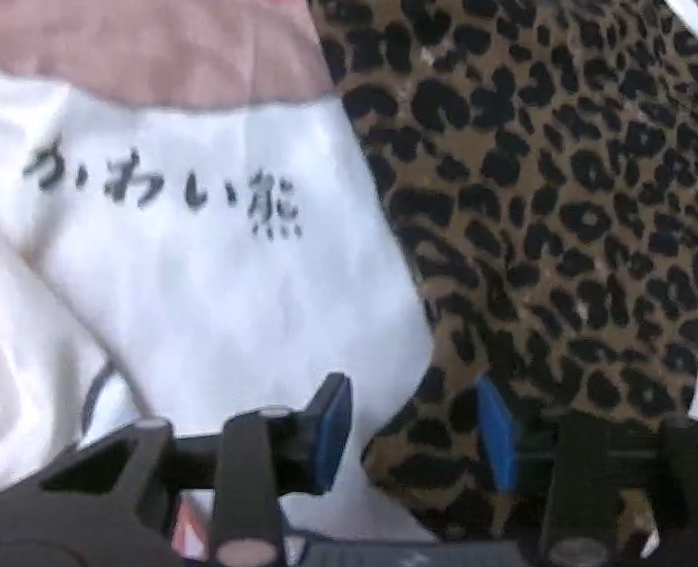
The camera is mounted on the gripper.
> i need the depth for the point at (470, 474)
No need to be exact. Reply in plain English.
Relative to the camera, the point at (470, 474) sits at a depth of 18 cm.
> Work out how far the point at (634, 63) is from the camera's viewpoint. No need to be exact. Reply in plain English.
Along the camera's viewing axis, the point at (634, 63) is 28 cm out.
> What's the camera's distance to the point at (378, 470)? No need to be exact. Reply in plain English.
The range from the camera to the point at (378, 470) is 17 cm.
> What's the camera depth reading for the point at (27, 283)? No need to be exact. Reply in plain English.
From the viewpoint of this photo, the point at (27, 283) is 15 cm away.
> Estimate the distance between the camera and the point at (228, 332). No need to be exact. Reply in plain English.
The range from the camera to the point at (228, 332) is 18 cm.
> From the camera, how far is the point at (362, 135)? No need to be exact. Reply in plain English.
The distance from the camera to the point at (362, 135) comes out to 20 cm.
